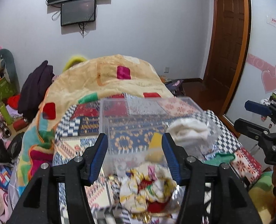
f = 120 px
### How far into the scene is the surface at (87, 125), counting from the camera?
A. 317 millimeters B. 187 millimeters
A.

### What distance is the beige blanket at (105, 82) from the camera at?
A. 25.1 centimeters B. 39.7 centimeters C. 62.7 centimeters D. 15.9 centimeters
C.

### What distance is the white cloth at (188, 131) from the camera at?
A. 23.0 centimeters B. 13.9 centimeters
A.

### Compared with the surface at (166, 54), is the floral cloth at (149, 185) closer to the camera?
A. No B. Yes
B.

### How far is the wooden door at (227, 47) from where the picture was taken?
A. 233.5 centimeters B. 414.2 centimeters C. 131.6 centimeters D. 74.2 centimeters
C.

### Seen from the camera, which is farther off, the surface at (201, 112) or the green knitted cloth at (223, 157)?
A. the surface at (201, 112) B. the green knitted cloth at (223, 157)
A.

